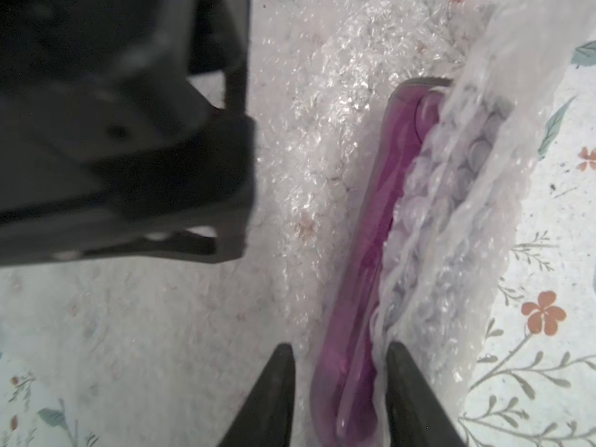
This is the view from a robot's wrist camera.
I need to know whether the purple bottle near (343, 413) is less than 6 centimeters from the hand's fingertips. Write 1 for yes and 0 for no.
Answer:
1
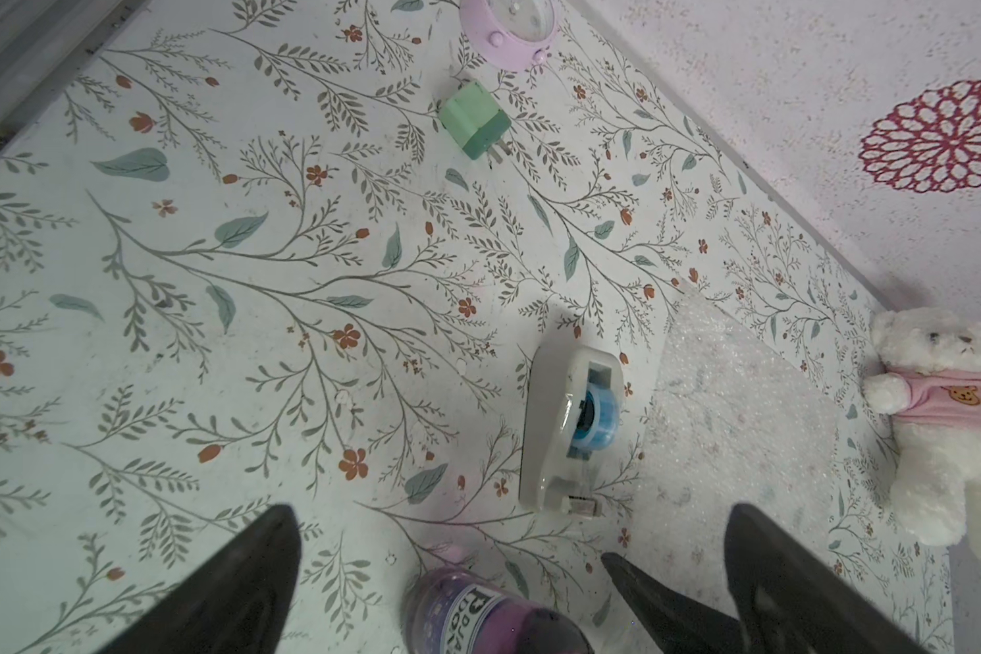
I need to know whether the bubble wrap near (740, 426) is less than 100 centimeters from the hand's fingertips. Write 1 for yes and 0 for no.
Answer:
1
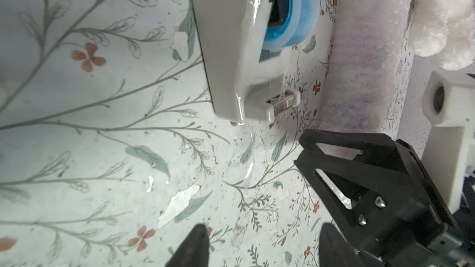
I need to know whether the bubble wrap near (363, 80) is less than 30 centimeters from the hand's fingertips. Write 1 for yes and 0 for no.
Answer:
1
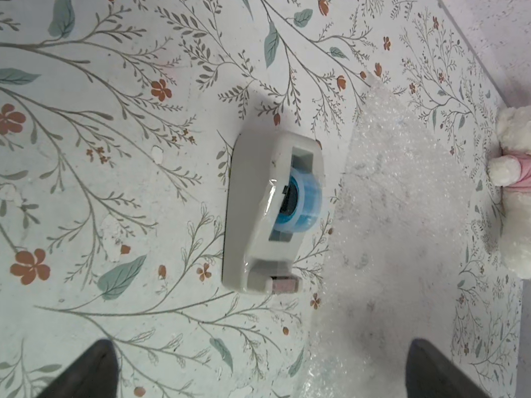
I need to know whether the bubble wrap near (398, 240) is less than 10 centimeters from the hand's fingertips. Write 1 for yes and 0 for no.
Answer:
0
